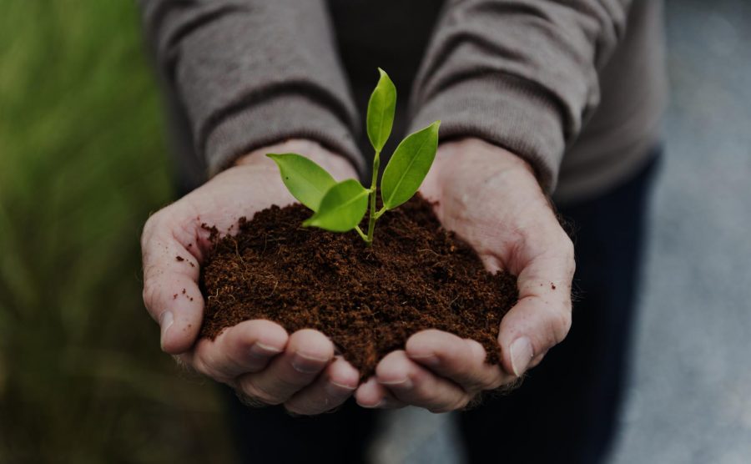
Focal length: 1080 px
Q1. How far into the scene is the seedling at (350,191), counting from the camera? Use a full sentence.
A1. In camera coordinates, the seedling at (350,191) has a depth of 48.8 cm.

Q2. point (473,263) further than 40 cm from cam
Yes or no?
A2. Yes.

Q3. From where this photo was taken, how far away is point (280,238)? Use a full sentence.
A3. Looking through the camera, point (280,238) is about 54.9 cm away.

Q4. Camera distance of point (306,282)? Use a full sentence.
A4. Point (306,282) is at a depth of 53.0 cm.

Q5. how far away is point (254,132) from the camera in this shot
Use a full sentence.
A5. The picture puts point (254,132) at a depth of 58.4 cm.

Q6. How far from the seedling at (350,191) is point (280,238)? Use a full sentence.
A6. The vector from point (280,238) to the seedling at (350,191) has a length of 7.4 cm.

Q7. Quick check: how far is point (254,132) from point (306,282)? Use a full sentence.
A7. The Euclidean distance from point (254,132) to point (306,282) measures 10.0 cm.

